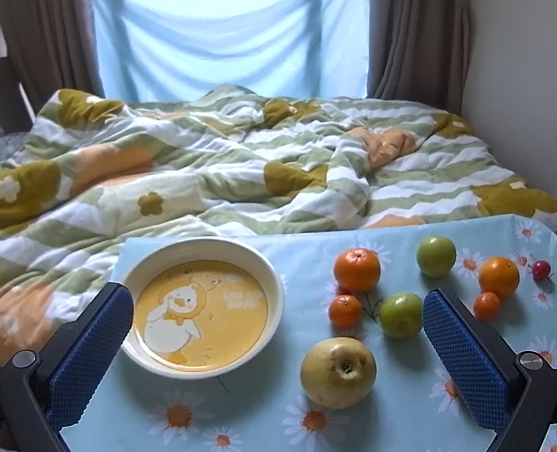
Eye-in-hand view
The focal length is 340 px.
- farther item, the surface at x=137, y=57 vs the surface at x=465, y=36: the surface at x=137, y=57
- more distant: the surface at x=338, y=73 or the surface at x=304, y=9: the surface at x=338, y=73
- the surface at x=427, y=89 camera range: 1.42 metres
- camera-to-surface at x=351, y=183 distance: 0.79 metres
